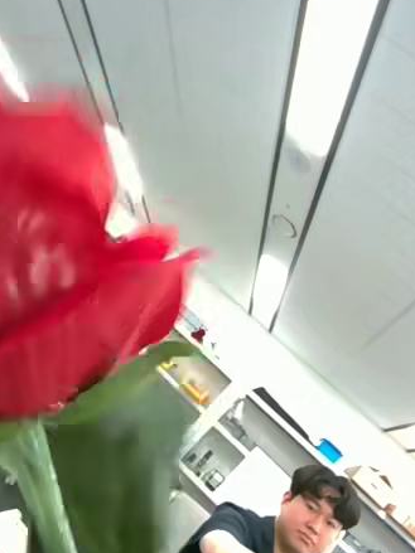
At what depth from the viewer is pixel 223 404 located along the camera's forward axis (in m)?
5.681

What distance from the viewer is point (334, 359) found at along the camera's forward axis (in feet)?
17.781

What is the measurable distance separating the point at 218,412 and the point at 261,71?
3.859m

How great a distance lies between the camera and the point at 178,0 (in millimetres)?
3014

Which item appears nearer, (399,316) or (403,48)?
(403,48)

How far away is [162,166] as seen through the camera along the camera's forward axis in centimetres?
494.0

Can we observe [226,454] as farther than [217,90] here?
Yes

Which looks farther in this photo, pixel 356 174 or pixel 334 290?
pixel 334 290

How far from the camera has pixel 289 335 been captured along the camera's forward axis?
5.883 meters

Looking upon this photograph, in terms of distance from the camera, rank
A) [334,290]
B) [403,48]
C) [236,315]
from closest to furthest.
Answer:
1. [403,48]
2. [334,290]
3. [236,315]

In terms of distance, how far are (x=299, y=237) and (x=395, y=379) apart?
5.904 ft

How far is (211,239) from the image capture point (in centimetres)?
545.4

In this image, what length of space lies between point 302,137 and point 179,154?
1759mm

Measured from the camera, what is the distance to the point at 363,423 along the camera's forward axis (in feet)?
18.651

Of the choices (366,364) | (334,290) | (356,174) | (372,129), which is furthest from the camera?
(366,364)

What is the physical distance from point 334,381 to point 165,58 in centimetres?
412.1

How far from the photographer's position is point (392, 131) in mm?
2492

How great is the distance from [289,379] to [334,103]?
396.7 centimetres

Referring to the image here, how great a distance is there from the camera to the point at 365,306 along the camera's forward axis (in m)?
4.056

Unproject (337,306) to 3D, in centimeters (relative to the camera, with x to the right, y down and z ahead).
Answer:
(115.4, 27.7, 442.1)

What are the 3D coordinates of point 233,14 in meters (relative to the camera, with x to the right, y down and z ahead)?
(0.140, -1.391, 2.765)

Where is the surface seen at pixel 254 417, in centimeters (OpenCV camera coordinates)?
(54.6, 165.8, 567.3)

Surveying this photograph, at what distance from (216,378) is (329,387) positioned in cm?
137.9
